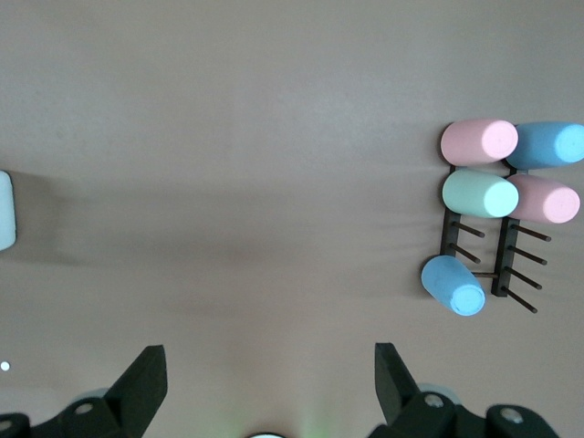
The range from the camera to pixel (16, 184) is 58.9 cm.
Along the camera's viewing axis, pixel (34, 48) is 54.9 cm out.
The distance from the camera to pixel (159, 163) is 58.1 cm.
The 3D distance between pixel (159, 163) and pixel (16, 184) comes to 24.6 cm.
